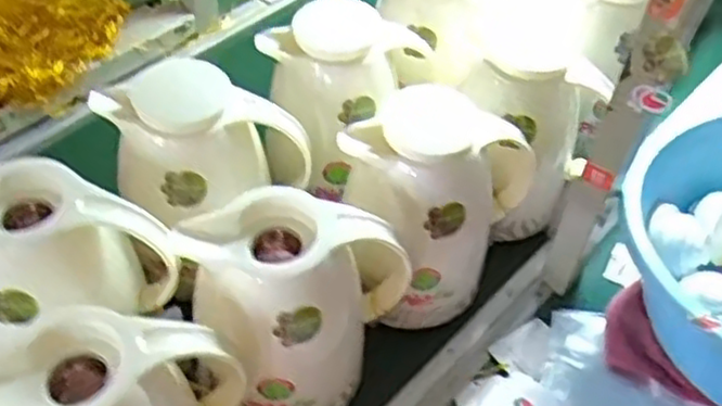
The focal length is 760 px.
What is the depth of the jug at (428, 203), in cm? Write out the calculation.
Edge pixels: (431, 84), (431, 327)
Actual size ≈ 22.1 cm
Apparent size = 327 − 84 = 243 px
Distance = focal length × actual size / apparent size = 760 × 22.1 / 243 = 69.1 cm
